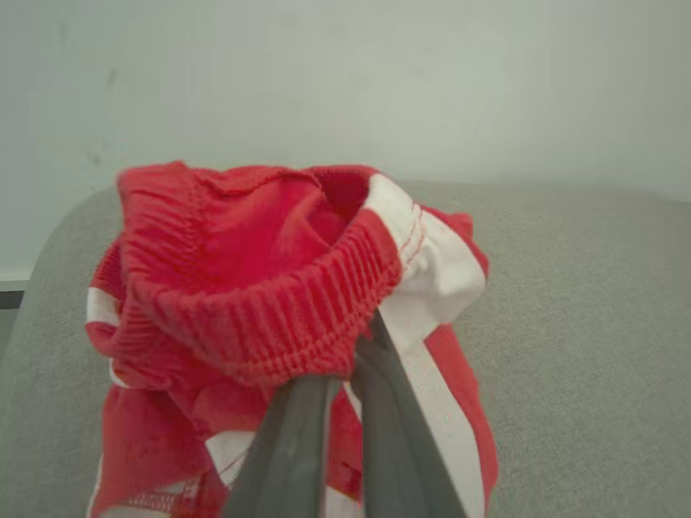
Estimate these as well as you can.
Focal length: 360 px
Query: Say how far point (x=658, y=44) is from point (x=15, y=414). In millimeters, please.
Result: About 672 millimeters apart.
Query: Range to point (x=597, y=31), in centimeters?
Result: Around 38.5 centimeters.
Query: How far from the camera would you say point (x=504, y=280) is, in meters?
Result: Approximately 0.221 meters.
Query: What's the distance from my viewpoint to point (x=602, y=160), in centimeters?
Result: 53.0 centimeters from the camera.
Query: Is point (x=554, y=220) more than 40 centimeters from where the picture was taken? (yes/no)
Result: no
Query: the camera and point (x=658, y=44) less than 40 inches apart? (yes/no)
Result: yes
